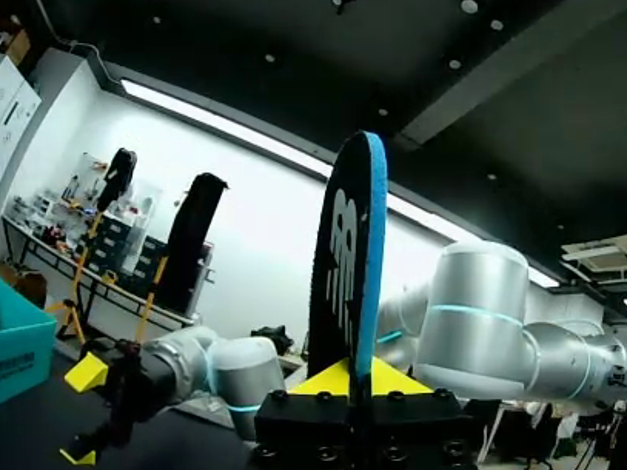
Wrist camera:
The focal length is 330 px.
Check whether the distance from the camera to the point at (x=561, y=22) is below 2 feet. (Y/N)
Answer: N
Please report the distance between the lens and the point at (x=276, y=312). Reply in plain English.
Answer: The photo places the point at (x=276, y=312) at a depth of 10.2 feet.
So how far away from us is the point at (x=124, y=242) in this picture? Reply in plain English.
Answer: In this image, the depth of the point at (x=124, y=242) is roughly 8.3 feet.
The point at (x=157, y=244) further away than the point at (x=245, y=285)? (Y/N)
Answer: N
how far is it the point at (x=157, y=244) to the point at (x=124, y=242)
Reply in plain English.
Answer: The estimated distance from the point at (x=124, y=242) to the point at (x=157, y=244) is 1.1 feet.
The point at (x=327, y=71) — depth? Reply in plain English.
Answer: The point at (x=327, y=71) sits 9.6 feet from the camera.
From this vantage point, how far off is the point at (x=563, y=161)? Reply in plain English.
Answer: The camera is separated from the point at (x=563, y=161) by 8.2 feet.
